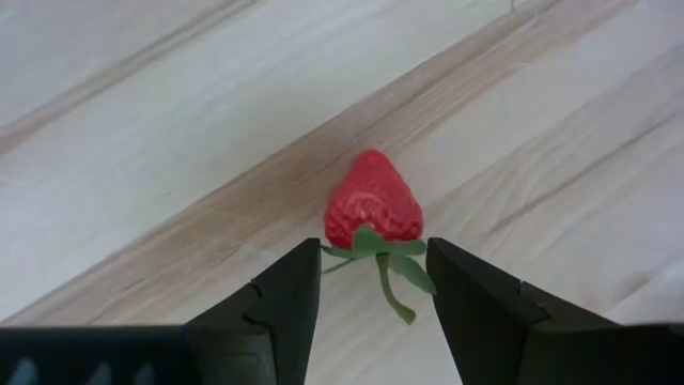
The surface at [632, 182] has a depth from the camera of 14.8 centimetres.
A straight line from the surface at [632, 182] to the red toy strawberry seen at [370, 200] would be 12.6 centimetres long.
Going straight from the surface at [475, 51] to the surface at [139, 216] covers 12.8 centimetres.
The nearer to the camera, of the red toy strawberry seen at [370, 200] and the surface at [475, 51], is the red toy strawberry seen at [370, 200].
